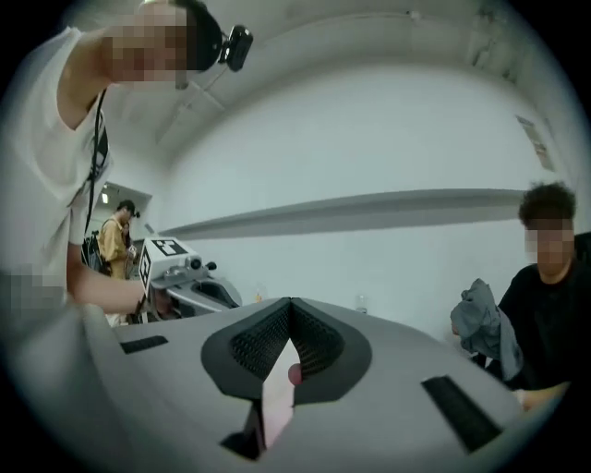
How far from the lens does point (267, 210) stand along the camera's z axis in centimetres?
90.8

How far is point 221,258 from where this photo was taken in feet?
4.018

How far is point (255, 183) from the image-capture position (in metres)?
0.954

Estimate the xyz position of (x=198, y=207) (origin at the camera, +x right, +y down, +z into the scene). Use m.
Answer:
(-0.994, -0.263, 1.272)

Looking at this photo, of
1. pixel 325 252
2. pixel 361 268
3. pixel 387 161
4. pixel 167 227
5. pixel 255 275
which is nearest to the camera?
pixel 387 161

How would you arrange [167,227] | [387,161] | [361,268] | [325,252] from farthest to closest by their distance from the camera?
1. [167,227]
2. [325,252]
3. [361,268]
4. [387,161]

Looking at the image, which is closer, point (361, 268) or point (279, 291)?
point (361, 268)

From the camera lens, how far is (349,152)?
0.689 m

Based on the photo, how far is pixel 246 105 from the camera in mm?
1229

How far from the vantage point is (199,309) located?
0.134 meters

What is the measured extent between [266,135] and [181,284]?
3.929 feet

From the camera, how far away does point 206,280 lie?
0.198 m

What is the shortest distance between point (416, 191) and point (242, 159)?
1242 millimetres

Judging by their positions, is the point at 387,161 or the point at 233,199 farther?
the point at 233,199

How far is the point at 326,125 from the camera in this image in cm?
77.5

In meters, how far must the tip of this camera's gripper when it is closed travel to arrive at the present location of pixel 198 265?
0.180

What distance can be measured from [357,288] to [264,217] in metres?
0.805

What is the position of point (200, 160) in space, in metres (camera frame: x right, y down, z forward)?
(-1.150, -0.895, 1.425)

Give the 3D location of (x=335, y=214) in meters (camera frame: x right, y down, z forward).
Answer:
(0.255, -0.111, 0.834)

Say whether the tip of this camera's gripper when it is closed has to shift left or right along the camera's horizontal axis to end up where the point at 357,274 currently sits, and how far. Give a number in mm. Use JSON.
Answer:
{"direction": "right", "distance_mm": 366}

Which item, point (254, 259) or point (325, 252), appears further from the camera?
point (254, 259)

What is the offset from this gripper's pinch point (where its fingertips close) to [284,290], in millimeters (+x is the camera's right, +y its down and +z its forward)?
(-56, 341, 805)

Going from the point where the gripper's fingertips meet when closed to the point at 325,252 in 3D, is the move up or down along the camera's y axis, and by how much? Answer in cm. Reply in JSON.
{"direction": "down", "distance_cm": 6.8}

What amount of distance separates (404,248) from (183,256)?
0.900 metres

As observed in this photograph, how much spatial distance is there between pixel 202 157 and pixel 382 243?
202.3 centimetres

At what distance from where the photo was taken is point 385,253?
68.3 cm

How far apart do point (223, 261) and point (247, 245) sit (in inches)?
13.82
